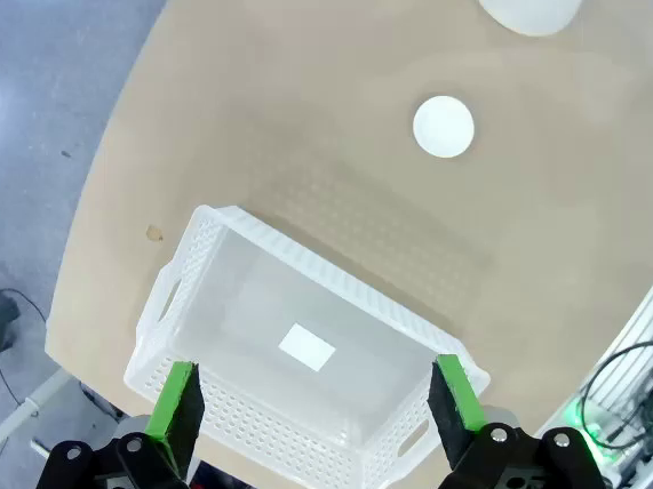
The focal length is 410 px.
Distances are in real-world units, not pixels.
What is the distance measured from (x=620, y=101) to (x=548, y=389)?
0.320 m

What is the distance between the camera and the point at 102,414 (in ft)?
5.653

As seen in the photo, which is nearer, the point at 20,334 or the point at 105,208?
the point at 105,208

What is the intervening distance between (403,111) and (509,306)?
0.217 metres

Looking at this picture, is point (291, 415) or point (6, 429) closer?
point (291, 415)

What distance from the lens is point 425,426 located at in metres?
0.377

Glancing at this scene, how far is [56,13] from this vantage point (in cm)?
120.8

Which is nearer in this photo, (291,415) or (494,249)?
(494,249)

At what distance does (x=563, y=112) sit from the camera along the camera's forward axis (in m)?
0.333

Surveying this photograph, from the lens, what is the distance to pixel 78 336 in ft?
1.483

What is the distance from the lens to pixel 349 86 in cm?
35.0

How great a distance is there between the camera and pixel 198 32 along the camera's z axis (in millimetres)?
349

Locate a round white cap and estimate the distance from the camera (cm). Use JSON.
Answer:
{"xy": [444, 126], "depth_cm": 34.5}

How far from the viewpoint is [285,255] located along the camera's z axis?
32.2 cm

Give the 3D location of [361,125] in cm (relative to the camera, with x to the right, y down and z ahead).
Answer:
(3.2, -10.6, 35.8)

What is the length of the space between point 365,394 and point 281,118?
0.297m

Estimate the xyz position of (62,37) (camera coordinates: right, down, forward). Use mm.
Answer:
(-1017, -815, 1233)

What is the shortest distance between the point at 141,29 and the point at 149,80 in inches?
44.05
